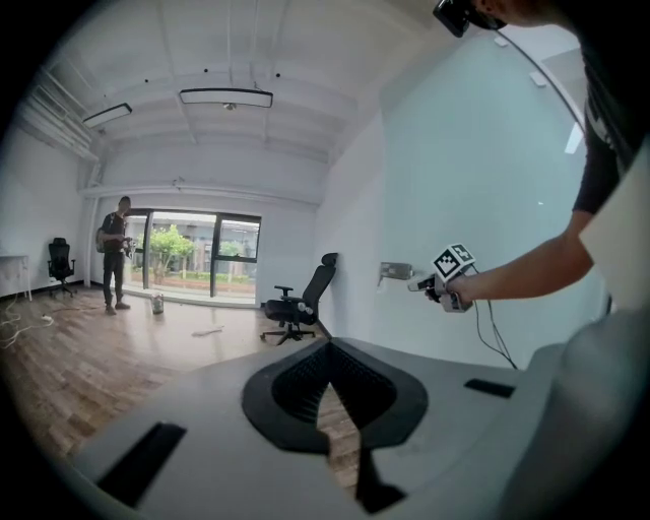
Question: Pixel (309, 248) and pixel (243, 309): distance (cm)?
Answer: The distance is about 183.4cm.

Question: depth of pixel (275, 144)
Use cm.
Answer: The camera is 266.9cm from pixel (275, 144).

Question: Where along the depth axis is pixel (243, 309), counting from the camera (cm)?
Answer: Depth: 277.8cm.

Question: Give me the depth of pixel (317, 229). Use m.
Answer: Close to 2.926m.

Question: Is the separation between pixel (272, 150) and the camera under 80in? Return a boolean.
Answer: false

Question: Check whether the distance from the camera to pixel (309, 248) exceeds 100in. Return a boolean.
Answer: true

